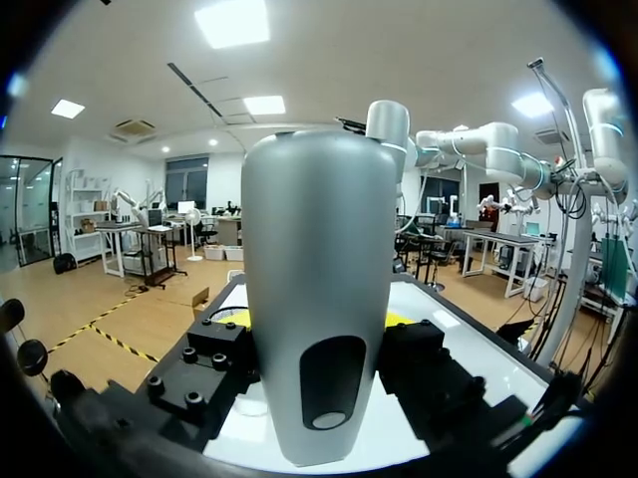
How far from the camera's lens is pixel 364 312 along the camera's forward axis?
0.067 m

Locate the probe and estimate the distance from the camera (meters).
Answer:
[317, 300], 0.062 meters

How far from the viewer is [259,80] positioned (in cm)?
205.7

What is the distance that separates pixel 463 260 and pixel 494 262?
0.944 m

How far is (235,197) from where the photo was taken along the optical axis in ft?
17.144

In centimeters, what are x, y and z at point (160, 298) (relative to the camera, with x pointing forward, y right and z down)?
(180.5, -178.2, 74.8)

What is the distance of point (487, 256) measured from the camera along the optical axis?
3779 mm

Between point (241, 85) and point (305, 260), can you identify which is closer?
point (305, 260)

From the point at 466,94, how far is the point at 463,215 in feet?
9.173

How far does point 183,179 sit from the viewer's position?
5.049 meters

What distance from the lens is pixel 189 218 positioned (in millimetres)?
3461

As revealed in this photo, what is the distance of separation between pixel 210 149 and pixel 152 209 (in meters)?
3.376

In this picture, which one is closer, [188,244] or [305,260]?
[305,260]

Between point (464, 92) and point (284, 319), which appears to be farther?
point (464, 92)

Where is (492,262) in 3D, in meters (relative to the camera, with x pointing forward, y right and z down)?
(3.246, 3.618, 0.631)

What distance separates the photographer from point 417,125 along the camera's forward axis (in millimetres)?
3291

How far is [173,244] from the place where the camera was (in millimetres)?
2667

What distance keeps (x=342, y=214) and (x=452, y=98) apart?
3268 mm
